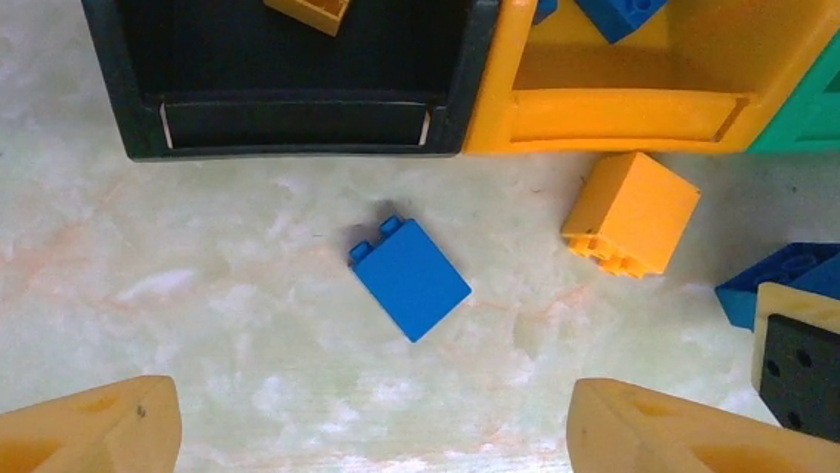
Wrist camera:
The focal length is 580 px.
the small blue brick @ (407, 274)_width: 0.03 meters
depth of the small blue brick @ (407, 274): 0.23 meters
